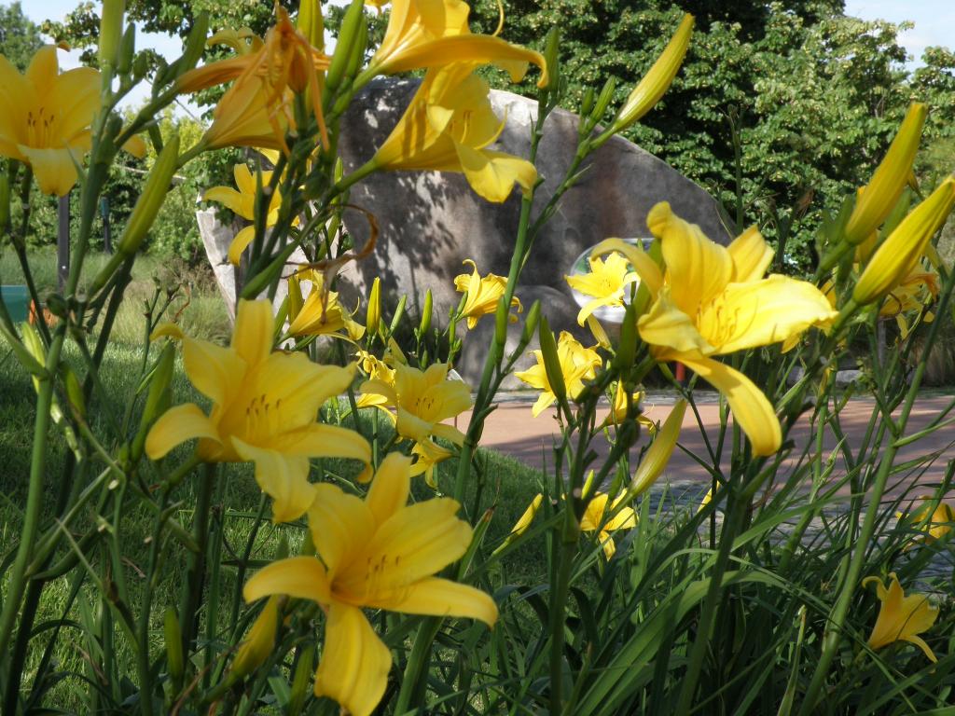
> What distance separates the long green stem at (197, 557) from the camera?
61.8 centimeters
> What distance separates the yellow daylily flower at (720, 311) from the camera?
64.4 centimeters
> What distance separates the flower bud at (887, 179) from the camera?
68.4 centimeters
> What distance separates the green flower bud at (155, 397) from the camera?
61.7 centimeters
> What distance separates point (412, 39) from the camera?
63.0 centimeters
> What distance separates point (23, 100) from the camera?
68.1 centimeters
